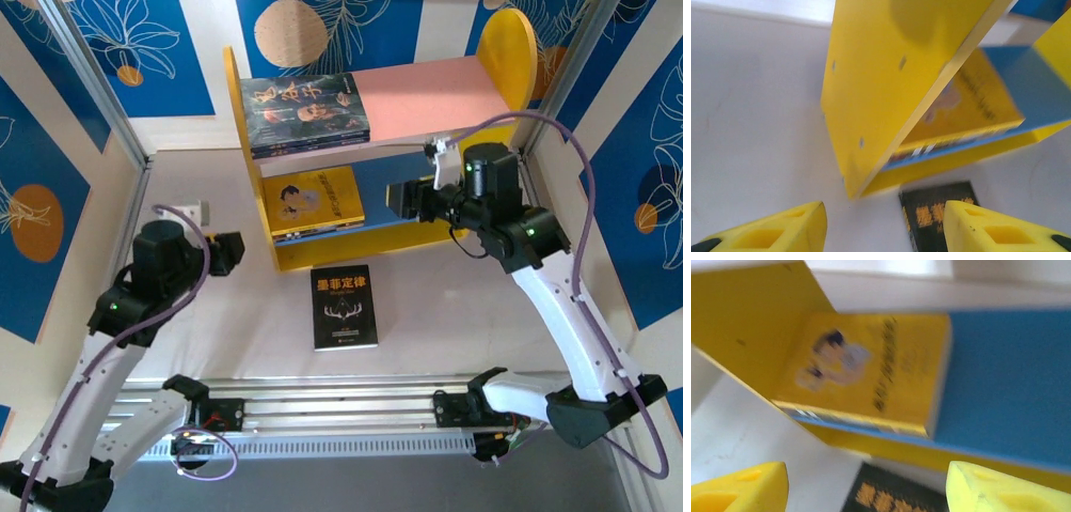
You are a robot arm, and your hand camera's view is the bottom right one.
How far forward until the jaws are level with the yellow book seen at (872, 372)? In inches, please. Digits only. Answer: 9.4
